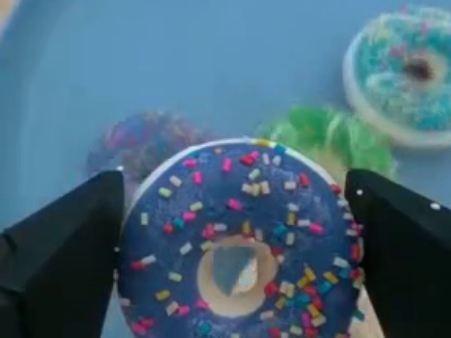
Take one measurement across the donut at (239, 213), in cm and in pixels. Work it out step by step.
Physical span: about 4.4 cm
Edges: (120, 261), (359, 261)
Span in the image = 359 - 120 = 239 px
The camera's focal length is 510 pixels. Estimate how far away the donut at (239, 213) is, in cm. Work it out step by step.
Distance from the camera = focal length * physical span / span in the image = 510 * 4.4 / 239 = 9.4 cm
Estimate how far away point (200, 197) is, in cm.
9.5
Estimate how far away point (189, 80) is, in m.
0.195
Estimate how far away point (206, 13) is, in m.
0.204
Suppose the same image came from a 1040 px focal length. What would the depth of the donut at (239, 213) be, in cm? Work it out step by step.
Distance from the camera = focal length * physical span / span in the image = 1040 * 4.4 / 239 = 19.1 cm
